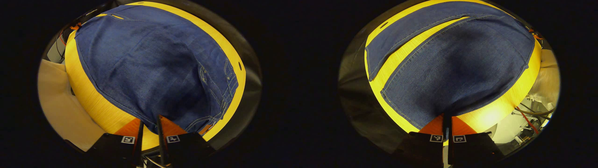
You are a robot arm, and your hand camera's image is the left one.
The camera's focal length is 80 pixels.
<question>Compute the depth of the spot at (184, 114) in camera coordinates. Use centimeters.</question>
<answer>12.1cm</answer>
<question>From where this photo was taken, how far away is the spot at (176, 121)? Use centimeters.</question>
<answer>12.1cm</answer>
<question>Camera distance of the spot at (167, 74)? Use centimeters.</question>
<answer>12.0cm</answer>
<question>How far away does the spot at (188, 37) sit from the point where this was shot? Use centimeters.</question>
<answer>11.6cm</answer>
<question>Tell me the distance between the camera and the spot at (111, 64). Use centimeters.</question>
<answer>11.6cm</answer>
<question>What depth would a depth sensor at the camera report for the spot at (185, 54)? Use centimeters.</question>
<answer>11.9cm</answer>
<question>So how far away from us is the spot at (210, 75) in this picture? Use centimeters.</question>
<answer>11.9cm</answer>
